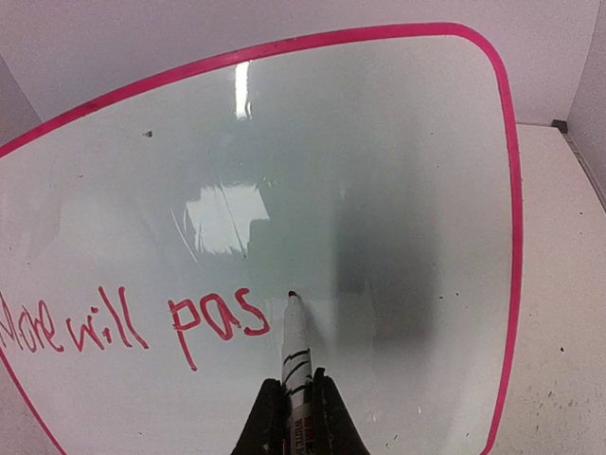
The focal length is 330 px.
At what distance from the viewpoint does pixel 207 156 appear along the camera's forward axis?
130 mm

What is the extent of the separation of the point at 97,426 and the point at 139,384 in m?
0.07

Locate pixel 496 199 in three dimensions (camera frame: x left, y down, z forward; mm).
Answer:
(-91, -13, 128)

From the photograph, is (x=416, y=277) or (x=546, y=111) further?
(x=546, y=111)

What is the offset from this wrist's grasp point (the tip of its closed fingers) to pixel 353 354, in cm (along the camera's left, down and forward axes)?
(-2.6, 1.0, 5.4)

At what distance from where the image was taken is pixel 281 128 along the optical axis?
0.13m

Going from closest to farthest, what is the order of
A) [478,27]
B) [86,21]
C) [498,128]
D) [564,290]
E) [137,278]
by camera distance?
[498,128] → [137,278] → [564,290] → [478,27] → [86,21]

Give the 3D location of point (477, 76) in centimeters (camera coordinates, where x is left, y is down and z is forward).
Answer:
(-7.8, -6.5, 11.6)

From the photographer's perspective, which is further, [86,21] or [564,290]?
[86,21]

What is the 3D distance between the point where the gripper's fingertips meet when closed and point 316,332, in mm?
53

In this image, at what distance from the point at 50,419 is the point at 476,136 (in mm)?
337

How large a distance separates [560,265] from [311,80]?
1.107 ft

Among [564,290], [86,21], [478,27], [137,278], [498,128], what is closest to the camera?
[498,128]

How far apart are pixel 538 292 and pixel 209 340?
1.023 feet

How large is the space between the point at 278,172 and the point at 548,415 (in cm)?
30.1

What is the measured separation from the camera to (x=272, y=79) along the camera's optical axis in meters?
0.12

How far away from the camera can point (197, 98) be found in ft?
0.41

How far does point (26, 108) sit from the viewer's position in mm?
585

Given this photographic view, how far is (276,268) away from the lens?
0.459ft

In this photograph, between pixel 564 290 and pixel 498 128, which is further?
pixel 564 290

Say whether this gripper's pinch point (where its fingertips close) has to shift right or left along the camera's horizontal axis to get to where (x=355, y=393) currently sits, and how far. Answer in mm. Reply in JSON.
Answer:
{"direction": "right", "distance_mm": 29}

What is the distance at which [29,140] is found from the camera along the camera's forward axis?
129mm

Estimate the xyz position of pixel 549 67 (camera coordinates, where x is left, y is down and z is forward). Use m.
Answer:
(-0.408, -0.258, 0.370)

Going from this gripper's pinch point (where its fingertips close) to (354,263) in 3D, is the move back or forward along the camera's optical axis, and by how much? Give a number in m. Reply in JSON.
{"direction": "forward", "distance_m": 0.044}

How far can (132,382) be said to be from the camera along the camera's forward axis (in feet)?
0.52

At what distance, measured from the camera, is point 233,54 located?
0.389 ft

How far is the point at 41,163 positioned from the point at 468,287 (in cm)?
22.3
